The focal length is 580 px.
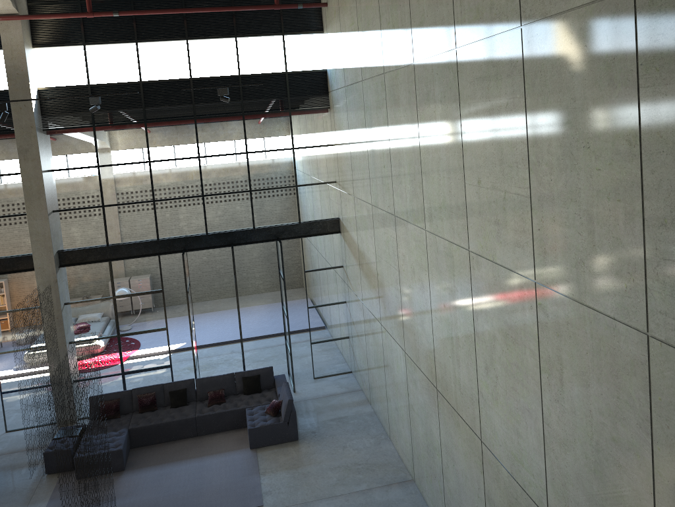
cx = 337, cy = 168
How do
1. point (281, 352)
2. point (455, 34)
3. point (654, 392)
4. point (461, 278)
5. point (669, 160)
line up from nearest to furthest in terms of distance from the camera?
point (669, 160) → point (654, 392) → point (455, 34) → point (461, 278) → point (281, 352)

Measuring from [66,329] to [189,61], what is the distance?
6509 millimetres

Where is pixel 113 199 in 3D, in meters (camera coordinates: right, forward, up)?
(-4.96, 12.82, -0.67)

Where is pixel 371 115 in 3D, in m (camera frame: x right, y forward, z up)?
(0.60, 10.17, 0.93)

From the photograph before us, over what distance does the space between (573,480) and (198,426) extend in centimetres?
875

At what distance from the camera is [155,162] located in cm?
1293

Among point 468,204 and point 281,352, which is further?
point 281,352

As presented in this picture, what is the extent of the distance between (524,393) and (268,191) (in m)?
8.72

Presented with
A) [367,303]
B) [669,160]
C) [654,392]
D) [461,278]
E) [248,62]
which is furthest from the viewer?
[248,62]

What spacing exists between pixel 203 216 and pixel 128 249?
1773mm

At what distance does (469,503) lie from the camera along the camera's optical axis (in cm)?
740

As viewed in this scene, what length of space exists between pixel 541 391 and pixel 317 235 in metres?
8.70

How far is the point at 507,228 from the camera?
18.6 ft

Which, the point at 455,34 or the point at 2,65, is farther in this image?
the point at 2,65

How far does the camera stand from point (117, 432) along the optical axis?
11378mm

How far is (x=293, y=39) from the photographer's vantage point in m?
13.4

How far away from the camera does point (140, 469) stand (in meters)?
10.8

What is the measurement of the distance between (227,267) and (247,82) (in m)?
9.97

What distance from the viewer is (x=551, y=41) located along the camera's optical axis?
465 cm

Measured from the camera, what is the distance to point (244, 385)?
12.5 m

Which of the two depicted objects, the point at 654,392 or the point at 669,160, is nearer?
the point at 669,160

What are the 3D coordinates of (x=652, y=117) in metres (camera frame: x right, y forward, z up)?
(1.99, 3.66, 0.33)

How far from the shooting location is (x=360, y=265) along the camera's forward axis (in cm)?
1211
